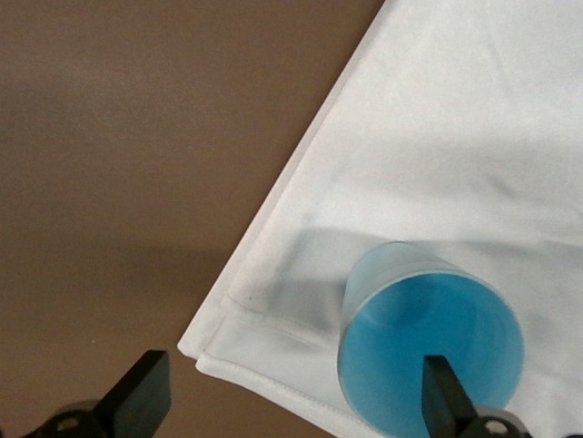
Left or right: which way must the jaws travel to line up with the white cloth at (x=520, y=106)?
right
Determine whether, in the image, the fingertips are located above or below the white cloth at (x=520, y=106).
below
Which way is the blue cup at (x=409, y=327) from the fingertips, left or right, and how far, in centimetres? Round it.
6 cm right
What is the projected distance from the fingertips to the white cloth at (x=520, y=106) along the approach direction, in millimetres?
83 mm
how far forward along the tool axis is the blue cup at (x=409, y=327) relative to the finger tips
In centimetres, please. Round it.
8 cm
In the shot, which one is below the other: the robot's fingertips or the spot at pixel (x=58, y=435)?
the spot at pixel (x=58, y=435)
